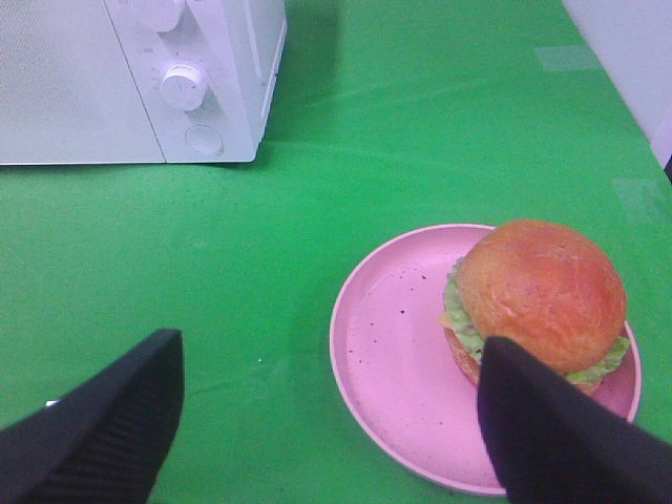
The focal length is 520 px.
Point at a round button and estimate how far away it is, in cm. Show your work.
Pixel: (183, 89)
Endpoints: (174, 106), (193, 67)
Size in the image = √((193 − 174)² + (106 − 67)²) = 43 px
Physical size ≈ 3.8 cm
Depth = focal length × physical size ÷ size in the image = 520 × 3.8 ÷ 43 = 46.0 cm
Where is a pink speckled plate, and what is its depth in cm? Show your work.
Pixel: (404, 389)
Endpoints: (408, 233), (420, 474)
Size in the image = √((420 − 408)² + (474 − 233)²) = 241 px
Physical size ≈ 18.2 cm
Depth = focal length × physical size ÷ size in the image = 520 × 18.2 ÷ 241 = 39.3 cm
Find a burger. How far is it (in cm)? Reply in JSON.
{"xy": [536, 284], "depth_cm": 30.0}
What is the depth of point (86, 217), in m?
0.510
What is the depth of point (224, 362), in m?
0.396
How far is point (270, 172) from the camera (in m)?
0.538
